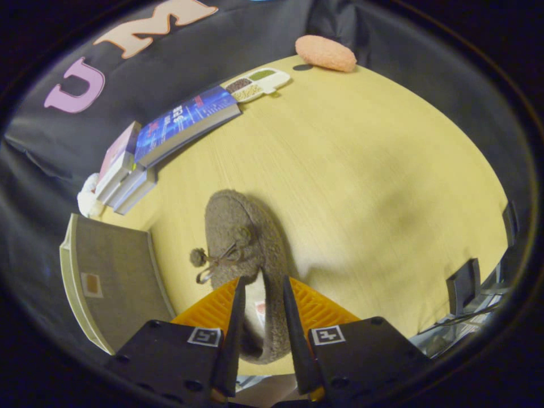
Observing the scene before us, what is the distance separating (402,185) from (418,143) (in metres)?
0.103

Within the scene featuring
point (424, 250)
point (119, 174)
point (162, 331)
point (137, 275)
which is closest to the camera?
point (162, 331)

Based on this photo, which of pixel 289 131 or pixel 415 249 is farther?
pixel 289 131

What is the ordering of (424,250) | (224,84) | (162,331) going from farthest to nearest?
(224,84) > (424,250) > (162,331)

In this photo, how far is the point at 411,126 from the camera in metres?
0.225

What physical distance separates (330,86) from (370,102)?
0.342 feet

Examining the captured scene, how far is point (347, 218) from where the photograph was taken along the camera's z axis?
0.219 m

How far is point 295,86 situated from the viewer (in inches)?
13.34

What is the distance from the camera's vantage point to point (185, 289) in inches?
10.25

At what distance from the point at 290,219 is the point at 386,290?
0.548 feet

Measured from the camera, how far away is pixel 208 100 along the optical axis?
0.364 meters

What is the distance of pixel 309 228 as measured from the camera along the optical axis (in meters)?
0.231

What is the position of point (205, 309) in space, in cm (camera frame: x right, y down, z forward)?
(-4.0, 7.2, 8.9)

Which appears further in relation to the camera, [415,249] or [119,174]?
[119,174]

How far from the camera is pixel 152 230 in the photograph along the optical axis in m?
0.329

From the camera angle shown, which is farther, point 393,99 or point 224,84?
point 224,84

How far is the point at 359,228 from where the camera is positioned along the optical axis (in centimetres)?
21.0

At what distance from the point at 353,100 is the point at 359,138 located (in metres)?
0.116

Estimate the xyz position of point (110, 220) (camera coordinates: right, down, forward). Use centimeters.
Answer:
(-51.6, 5.2, 42.4)

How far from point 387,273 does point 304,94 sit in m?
0.392

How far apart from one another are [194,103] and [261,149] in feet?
0.883

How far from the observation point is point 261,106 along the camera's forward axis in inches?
13.51

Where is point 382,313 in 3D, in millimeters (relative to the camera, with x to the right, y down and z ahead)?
(139, 153, 160)
